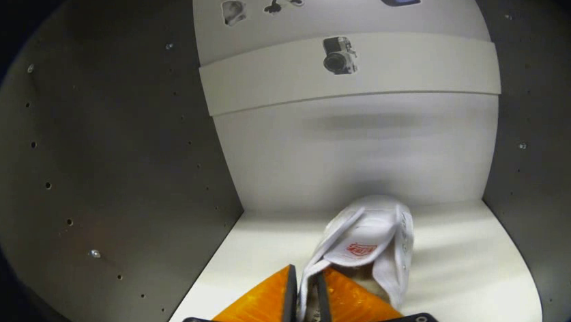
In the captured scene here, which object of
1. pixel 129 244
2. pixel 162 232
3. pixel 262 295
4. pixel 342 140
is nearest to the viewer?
pixel 262 295

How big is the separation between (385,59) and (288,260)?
255 millimetres

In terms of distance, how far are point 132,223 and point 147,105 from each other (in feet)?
0.388

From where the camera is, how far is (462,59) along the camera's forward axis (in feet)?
0.498

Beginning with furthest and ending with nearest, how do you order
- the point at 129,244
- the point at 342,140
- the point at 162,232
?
the point at 342,140 → the point at 162,232 → the point at 129,244

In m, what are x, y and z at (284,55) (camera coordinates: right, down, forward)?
(-0.003, -0.126, 0.210)

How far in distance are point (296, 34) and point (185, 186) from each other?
0.213 m

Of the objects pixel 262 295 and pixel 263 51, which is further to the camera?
pixel 263 51

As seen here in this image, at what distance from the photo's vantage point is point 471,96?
16.5cm

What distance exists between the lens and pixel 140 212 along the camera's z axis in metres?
0.158

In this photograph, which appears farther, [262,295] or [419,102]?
[419,102]

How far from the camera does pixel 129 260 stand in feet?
0.436

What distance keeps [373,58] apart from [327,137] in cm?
10.8

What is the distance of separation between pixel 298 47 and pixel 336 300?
0.243m

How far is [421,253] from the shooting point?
0.173 metres

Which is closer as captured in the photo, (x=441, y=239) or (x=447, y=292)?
(x=447, y=292)

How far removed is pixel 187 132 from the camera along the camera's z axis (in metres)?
0.227

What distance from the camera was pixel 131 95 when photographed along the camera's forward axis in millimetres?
153

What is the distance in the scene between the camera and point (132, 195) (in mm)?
153

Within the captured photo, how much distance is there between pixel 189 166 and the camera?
22.6cm

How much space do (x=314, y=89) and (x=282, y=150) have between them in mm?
87

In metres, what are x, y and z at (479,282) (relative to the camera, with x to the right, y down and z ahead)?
(0.170, 0.122, 0.110)

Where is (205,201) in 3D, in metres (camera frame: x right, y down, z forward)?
(-0.094, 0.052, 0.246)
